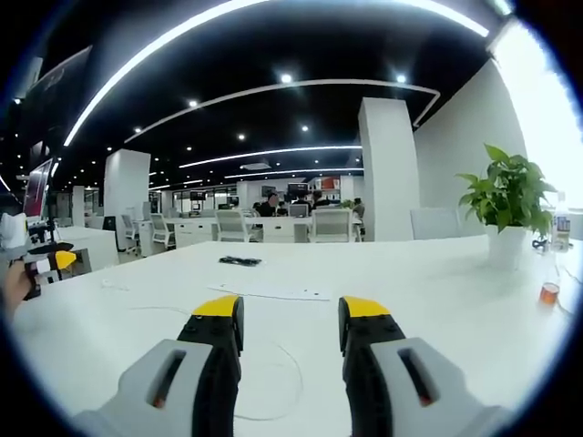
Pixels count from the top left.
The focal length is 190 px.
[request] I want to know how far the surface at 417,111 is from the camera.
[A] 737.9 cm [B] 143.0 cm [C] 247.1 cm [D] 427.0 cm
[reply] [C]
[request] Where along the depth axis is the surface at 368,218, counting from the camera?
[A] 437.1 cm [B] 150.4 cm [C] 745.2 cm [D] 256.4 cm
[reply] [D]
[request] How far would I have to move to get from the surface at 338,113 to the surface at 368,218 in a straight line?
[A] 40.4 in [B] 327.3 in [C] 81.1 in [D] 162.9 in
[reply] [C]
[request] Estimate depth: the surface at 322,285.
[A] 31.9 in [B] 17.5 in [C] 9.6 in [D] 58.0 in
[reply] [B]
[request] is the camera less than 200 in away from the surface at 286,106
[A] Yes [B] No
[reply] [A]
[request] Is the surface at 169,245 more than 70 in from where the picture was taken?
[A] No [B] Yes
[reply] [B]
